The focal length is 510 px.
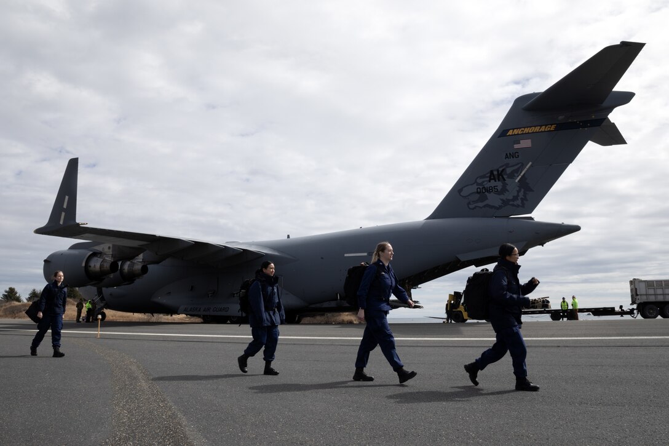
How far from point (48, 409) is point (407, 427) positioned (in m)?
3.21

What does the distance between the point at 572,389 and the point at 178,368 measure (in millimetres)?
5021

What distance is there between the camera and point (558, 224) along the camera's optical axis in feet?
49.6

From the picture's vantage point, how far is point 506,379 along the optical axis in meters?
5.97

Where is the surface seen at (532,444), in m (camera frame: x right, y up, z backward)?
(1.31, -1.47, -3.39)

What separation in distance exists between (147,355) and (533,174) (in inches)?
469

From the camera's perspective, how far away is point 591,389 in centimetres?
518

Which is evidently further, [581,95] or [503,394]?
[581,95]

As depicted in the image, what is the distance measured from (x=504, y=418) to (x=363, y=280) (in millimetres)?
2278

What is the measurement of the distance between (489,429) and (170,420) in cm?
250

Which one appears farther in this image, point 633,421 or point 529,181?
point 529,181

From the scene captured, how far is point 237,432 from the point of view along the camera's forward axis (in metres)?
3.76

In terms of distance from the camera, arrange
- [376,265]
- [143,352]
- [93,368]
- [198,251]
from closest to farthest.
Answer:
[376,265]
[93,368]
[143,352]
[198,251]

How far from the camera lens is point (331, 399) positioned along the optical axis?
4941mm

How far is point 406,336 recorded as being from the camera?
11.7 meters

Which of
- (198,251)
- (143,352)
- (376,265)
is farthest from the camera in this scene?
(198,251)

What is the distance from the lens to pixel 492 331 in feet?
39.4

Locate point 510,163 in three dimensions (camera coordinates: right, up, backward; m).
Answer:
(5.34, 1.81, -15.53)

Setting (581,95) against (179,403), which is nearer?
(179,403)

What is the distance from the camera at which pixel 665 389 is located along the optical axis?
510cm

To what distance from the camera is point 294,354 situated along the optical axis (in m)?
8.65

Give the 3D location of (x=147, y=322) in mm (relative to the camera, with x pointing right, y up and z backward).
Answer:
(-8631, -4579, -23625)

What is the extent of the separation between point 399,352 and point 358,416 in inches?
179
